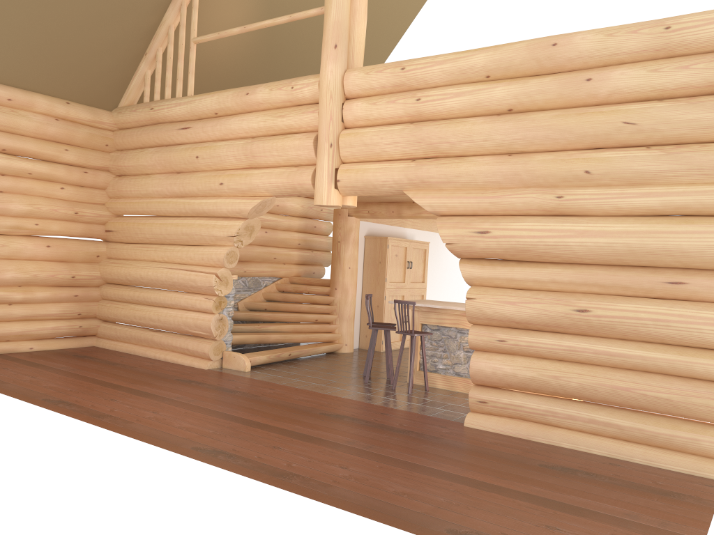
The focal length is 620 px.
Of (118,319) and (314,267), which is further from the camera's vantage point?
(314,267)

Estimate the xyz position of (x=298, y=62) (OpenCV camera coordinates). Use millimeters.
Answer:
(-1295, -4515, 13595)

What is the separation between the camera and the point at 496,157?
7.21m

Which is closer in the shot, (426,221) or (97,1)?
(97,1)

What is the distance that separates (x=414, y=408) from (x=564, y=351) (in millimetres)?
2169

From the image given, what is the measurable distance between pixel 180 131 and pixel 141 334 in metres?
3.59

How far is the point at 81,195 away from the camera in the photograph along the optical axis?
11.2 metres

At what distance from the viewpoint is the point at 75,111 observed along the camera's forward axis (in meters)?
10.9

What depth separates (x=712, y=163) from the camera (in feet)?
19.3

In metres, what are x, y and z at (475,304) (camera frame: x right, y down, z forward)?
(1.38, 0.43, 7.20)

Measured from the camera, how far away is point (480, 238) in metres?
7.17

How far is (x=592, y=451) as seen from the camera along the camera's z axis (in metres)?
6.36

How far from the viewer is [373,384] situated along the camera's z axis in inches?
369

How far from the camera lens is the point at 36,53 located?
9.98 m

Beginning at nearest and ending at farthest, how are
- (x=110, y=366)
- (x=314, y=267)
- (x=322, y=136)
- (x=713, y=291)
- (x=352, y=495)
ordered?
1. (x=352, y=495)
2. (x=713, y=291)
3. (x=322, y=136)
4. (x=110, y=366)
5. (x=314, y=267)

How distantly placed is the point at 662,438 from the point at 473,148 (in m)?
3.73

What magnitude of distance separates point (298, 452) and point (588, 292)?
349cm

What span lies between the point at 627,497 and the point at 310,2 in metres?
11.0

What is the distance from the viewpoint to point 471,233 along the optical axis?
7231mm

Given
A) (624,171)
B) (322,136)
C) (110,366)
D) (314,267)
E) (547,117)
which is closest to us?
(624,171)

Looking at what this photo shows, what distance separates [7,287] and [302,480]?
7.56m

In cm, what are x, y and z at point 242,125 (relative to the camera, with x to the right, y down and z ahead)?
(-178, -222, 961)

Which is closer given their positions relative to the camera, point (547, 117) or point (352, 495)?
point (352, 495)
